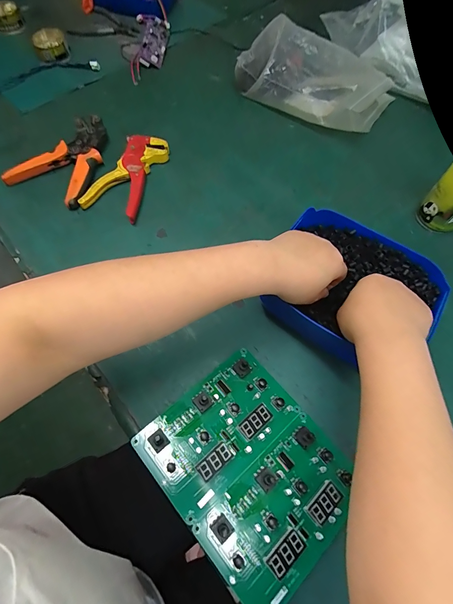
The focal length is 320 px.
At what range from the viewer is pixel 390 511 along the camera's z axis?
0.598 feet

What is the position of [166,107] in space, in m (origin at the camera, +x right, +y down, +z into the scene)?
(-0.112, -0.363, 0.593)

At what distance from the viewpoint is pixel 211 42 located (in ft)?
2.221

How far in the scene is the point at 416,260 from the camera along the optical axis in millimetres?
392

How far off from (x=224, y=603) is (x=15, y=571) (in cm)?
31.0

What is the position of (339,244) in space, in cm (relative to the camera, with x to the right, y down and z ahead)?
(14.4, -7.3, 40.7)

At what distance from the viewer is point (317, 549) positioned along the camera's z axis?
0.303m

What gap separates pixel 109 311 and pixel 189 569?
0.381 metres

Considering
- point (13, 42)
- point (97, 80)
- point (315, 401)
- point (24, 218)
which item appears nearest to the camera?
point (315, 401)

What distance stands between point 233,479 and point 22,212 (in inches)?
18.58

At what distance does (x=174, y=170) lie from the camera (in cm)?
53.4

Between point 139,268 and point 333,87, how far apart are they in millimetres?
502

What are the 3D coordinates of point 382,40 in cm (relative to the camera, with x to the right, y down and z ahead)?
(29.6, -49.8, 60.7)

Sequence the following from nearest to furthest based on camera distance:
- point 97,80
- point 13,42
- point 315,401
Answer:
point 315,401 → point 97,80 → point 13,42

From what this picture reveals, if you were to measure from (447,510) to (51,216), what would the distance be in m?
0.548

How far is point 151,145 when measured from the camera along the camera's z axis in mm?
528

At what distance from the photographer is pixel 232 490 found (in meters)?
0.322

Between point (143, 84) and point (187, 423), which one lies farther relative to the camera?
point (143, 84)

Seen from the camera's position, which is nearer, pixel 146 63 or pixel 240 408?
pixel 240 408

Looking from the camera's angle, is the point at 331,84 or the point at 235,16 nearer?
the point at 331,84

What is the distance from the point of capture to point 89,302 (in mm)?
239

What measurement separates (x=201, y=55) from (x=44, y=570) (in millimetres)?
797

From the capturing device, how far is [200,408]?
1.143ft
